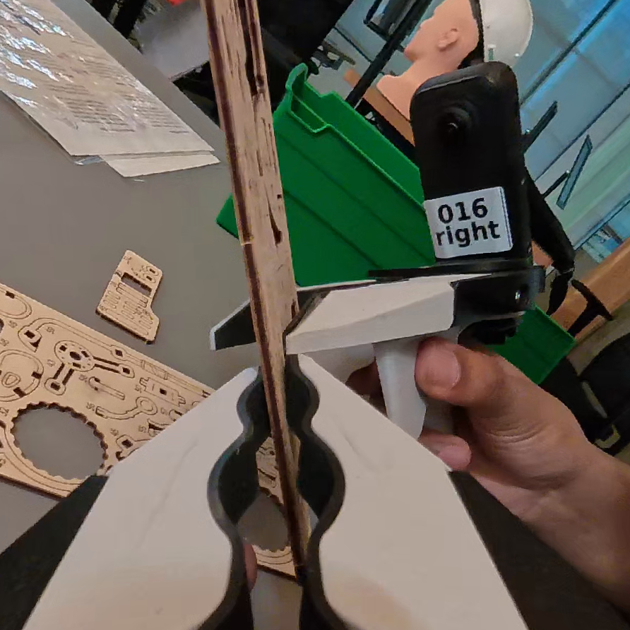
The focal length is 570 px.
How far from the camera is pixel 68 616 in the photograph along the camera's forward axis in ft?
0.207

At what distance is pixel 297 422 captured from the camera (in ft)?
0.417

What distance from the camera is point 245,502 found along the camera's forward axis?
103mm

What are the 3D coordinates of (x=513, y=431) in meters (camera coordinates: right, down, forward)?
(0.081, 0.051, 0.234)

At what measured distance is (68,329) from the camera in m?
0.228

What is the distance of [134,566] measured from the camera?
0.233ft

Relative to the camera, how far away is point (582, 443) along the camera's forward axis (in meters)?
0.260

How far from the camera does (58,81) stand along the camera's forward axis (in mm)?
428

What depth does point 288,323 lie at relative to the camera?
0.163m

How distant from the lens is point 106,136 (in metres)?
0.411
